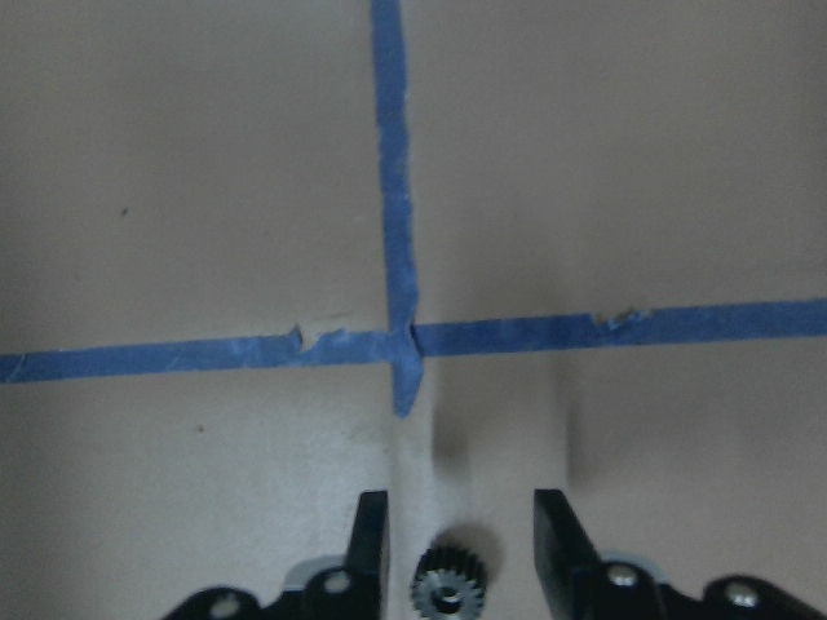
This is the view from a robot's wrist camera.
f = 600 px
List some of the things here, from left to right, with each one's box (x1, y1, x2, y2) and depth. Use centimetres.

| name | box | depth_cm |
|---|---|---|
| blue tape | [0, 329, 390, 384] | 18.6 |
| blue tape | [371, 0, 423, 417] | 17.9 |
| small metal gear | [411, 546, 486, 620] | 17.6 |
| blue tape | [414, 298, 827, 356] | 16.2 |

